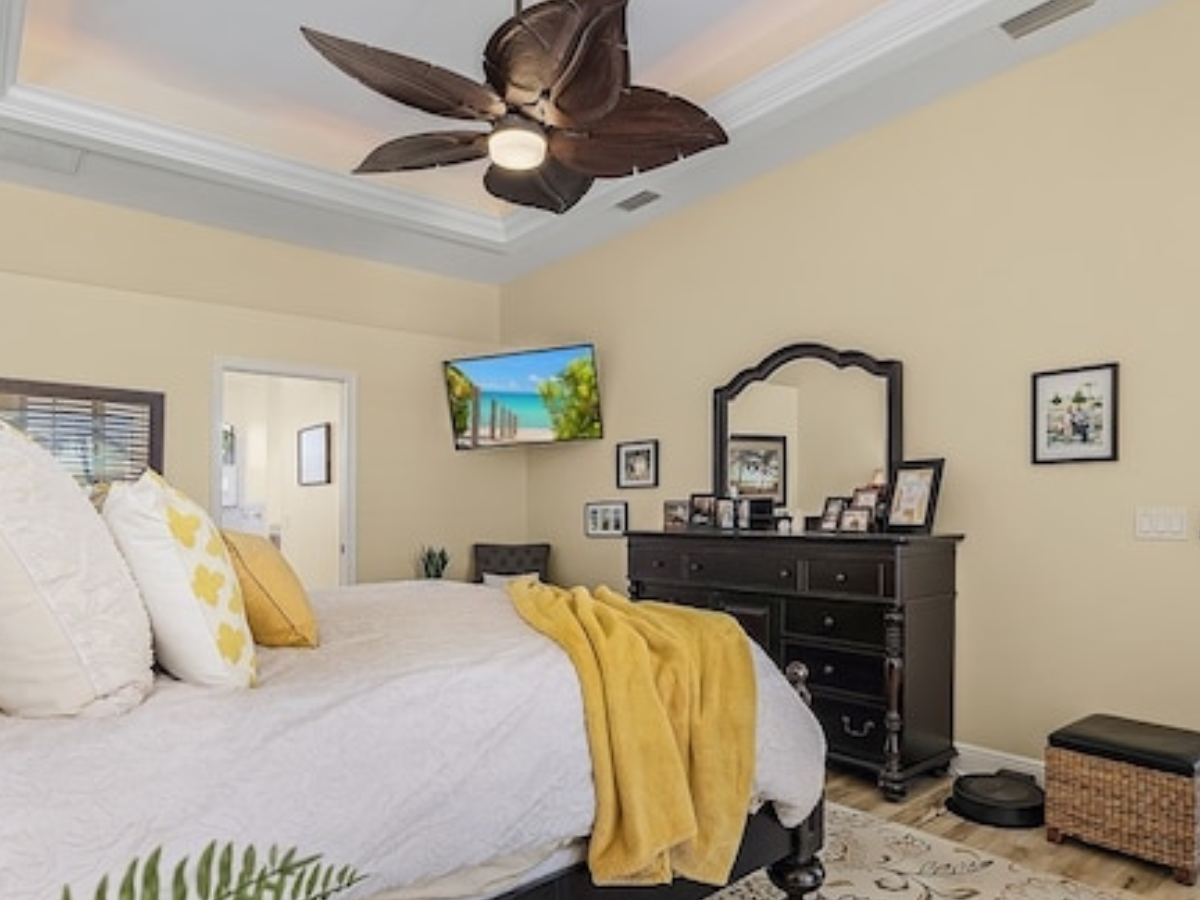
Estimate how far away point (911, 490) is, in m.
3.676
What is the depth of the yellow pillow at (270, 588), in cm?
194.3
